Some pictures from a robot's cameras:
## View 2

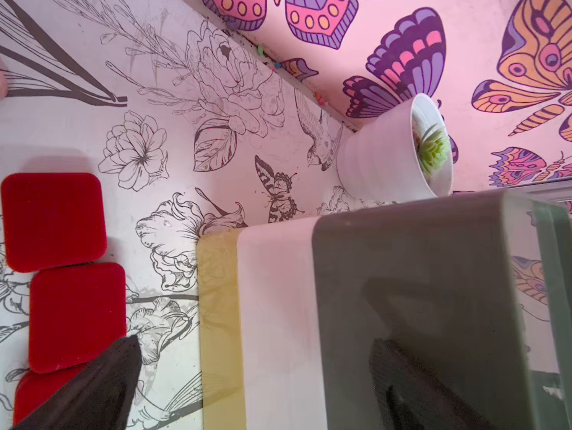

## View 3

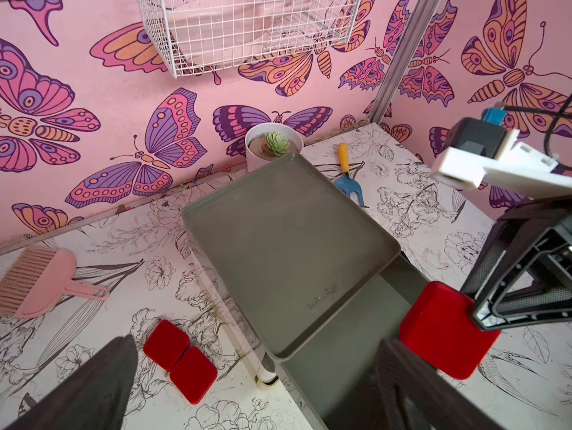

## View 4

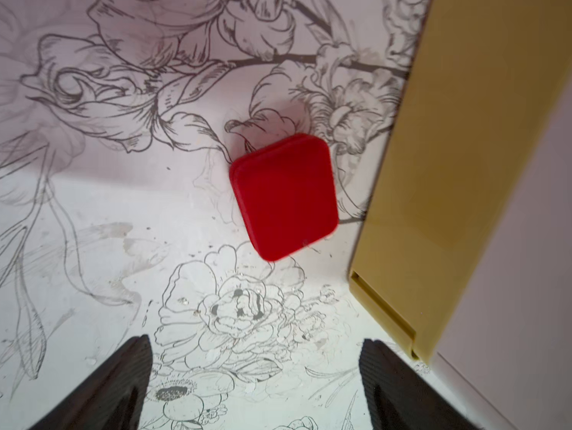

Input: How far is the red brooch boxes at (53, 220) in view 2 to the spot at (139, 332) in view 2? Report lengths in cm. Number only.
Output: 10.1
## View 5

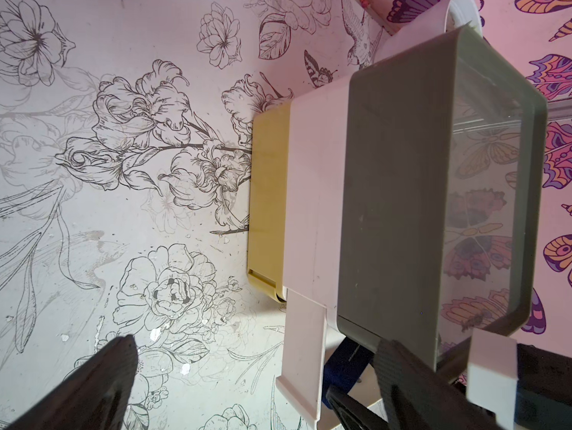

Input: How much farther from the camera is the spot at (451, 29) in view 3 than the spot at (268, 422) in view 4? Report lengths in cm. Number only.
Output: 39.0
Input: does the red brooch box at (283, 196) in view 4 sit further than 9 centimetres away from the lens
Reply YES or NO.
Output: YES
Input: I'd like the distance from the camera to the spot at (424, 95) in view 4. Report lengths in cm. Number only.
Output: 15.3
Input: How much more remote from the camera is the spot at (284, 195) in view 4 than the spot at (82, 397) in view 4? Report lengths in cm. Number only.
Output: 8.1
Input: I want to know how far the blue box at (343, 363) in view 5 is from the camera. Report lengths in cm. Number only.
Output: 24.3
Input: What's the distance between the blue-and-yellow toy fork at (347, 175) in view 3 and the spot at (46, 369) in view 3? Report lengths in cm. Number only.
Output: 68.0
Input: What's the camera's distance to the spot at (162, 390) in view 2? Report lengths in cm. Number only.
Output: 20.2
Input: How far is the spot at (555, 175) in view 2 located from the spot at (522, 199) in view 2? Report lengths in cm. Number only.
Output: 71.4
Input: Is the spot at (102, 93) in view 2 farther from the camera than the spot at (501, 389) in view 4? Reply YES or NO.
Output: YES
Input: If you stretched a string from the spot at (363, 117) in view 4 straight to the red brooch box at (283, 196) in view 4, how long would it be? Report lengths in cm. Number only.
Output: 7.3
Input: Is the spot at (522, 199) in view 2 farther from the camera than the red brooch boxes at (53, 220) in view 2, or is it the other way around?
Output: red brooch boxes at (53, 220) in view 2
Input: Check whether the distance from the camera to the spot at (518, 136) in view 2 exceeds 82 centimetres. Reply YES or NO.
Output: NO
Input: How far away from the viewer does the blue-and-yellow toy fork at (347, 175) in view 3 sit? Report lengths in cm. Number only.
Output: 67.2
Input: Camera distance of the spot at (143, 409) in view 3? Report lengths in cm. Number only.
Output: 36.4
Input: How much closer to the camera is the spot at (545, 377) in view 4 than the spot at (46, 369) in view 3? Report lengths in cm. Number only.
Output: 25.0
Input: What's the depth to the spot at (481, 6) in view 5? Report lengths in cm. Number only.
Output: 44.8
